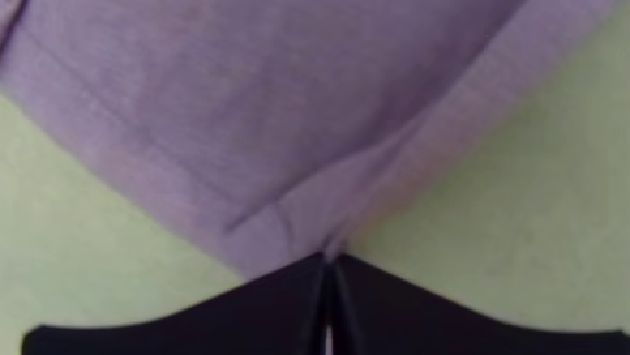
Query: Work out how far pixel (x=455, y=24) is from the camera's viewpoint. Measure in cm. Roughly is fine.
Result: Pixel (x=455, y=24) sits about 13 centimeters away.
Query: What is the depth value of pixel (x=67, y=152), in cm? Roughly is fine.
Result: Roughly 15 centimeters.
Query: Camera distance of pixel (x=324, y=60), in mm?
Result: Its depth is about 136 millimeters.
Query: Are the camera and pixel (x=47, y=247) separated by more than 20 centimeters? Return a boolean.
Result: False
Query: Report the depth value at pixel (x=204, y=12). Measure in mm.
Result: 133 millimeters or so.
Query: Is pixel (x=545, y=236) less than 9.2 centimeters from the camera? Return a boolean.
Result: False
